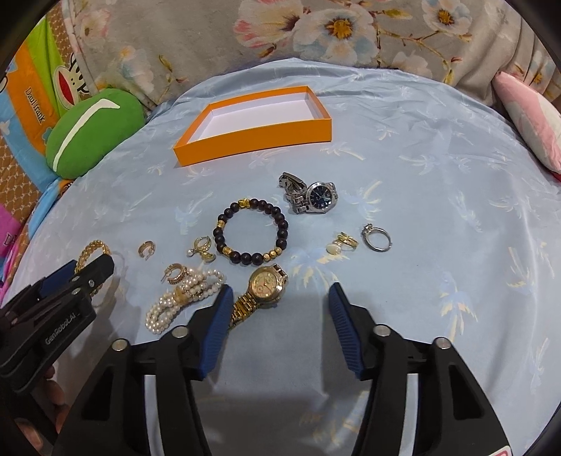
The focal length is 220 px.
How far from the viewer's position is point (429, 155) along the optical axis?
8.12 inches

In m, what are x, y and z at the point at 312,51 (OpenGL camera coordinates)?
(0.079, 0.474, -0.403)

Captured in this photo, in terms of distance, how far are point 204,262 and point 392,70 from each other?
0.636 metres

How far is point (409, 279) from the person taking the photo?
0.403 ft

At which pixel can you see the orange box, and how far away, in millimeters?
[252, 140], 246 millimeters

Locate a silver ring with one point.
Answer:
[376, 239]

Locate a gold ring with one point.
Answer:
(342, 244)

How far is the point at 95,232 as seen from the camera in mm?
209

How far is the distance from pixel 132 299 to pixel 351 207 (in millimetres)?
197

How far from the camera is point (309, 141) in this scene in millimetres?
249

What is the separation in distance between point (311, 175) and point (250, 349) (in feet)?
0.540

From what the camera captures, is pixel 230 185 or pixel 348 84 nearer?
pixel 230 185

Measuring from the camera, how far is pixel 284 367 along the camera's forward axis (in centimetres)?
10.3

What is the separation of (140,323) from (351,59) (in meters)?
0.666

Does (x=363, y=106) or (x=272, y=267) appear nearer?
(x=272, y=267)

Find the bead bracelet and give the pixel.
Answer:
[251,232]

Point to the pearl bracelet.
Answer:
(186, 295)

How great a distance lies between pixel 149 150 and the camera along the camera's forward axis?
35.3cm

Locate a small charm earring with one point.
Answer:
(202,247)

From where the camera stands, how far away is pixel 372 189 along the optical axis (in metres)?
0.181

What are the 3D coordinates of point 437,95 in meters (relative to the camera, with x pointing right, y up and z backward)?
(0.366, 0.330, -0.329)

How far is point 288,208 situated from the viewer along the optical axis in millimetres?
181
